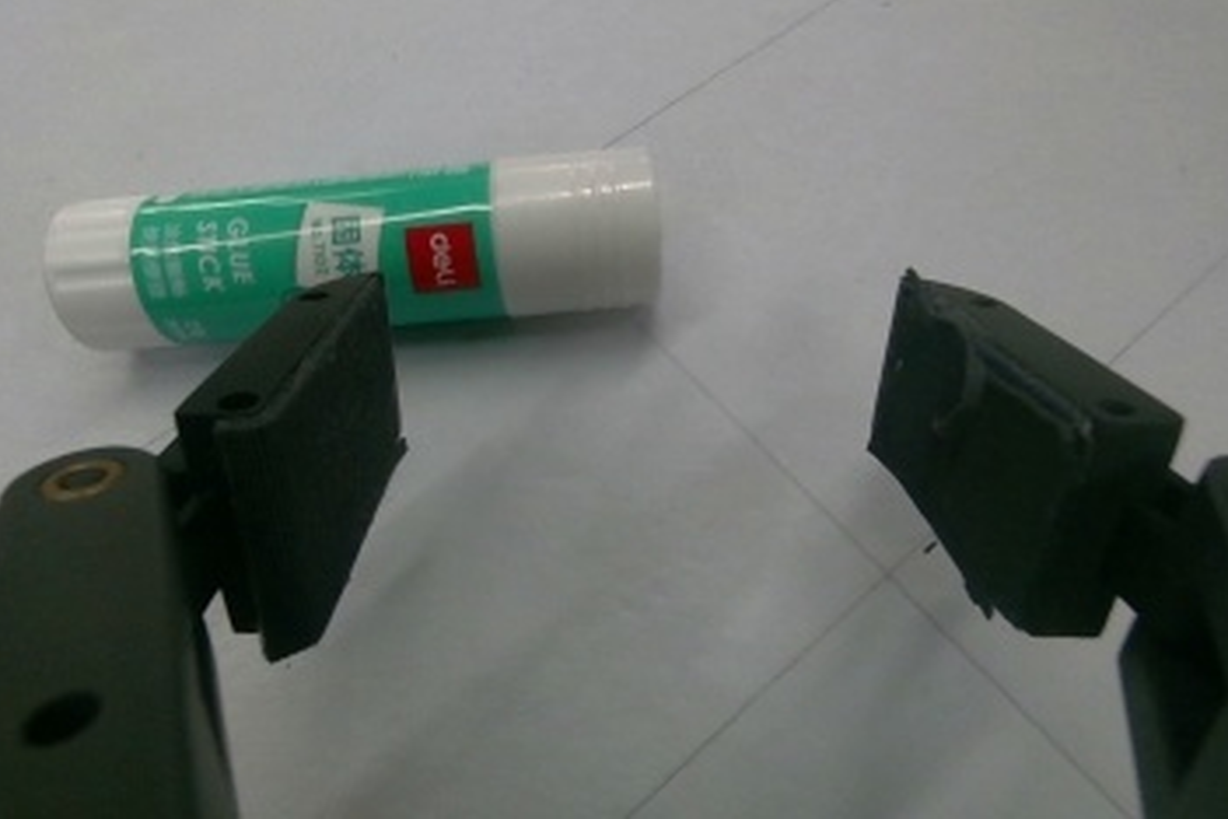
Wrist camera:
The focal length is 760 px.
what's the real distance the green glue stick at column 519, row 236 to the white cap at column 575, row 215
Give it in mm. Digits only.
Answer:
9
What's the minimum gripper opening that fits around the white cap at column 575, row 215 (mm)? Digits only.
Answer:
27
